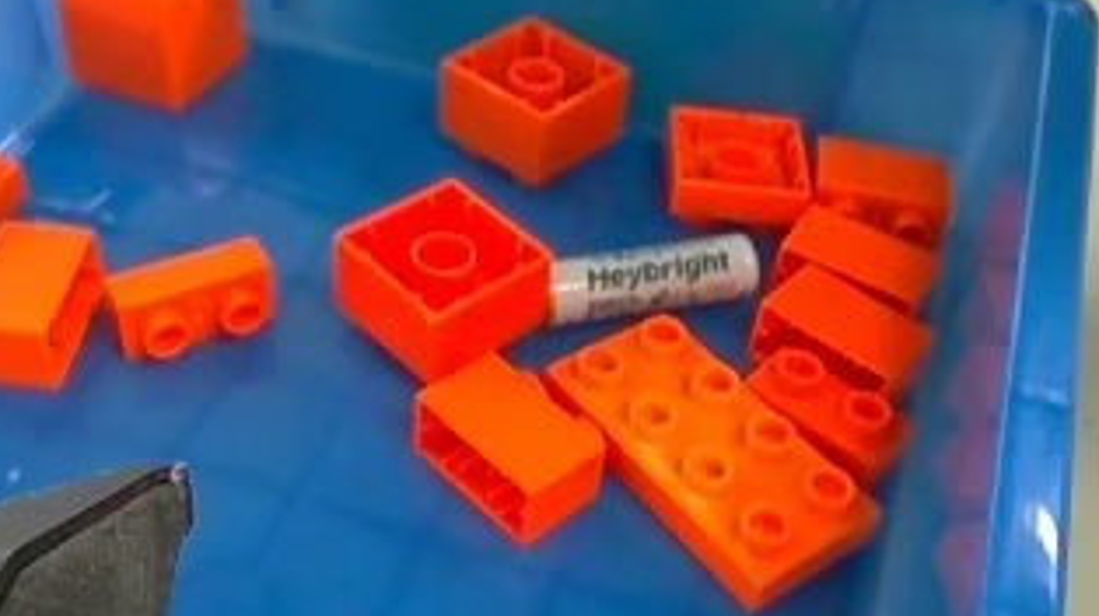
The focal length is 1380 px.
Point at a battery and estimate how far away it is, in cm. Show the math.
Position in the image: (691, 271)
Endpoints: (550, 293), (758, 263)
Apparent span = sqrt((758 - 550)^2 + (293 - 263)^2) = 210 px
Physical span ≈ 4.5 cm
Distance from the camera = focal length * physical span / apparent span = 1380 * 4.5 / 210 = 29.6 cm
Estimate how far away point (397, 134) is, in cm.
32.5
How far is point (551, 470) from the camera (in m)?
0.24
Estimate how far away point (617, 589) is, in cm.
23.6
